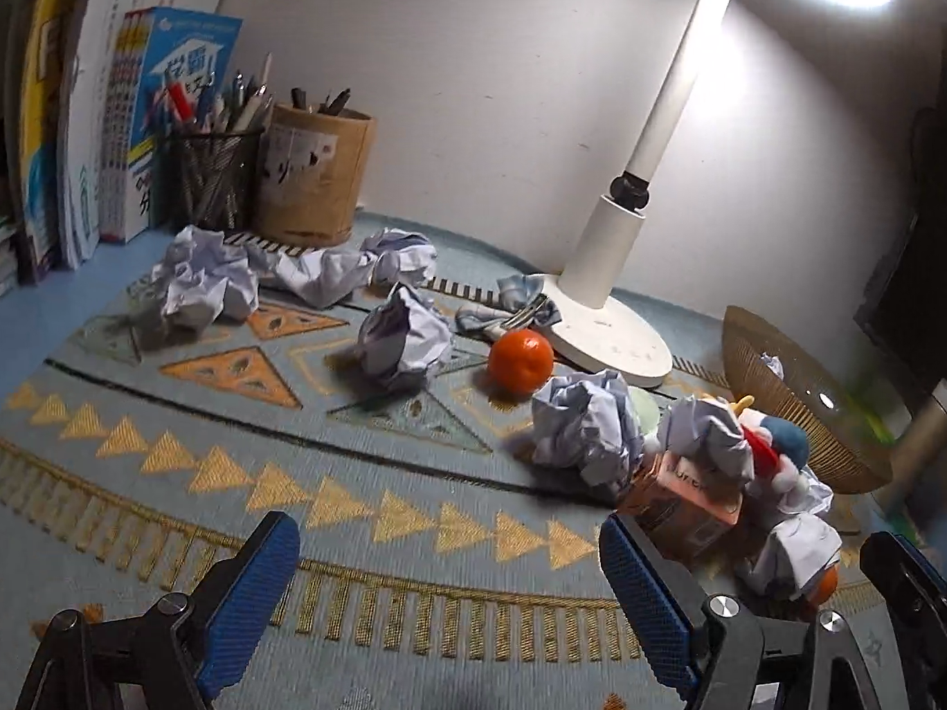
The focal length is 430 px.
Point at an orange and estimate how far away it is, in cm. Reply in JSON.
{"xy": [520, 359], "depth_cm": 24.5}
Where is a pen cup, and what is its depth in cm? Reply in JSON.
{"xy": [317, 156], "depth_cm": 28.8}
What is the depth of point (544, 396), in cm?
21.4
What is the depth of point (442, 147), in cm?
36.3
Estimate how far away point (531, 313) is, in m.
0.31
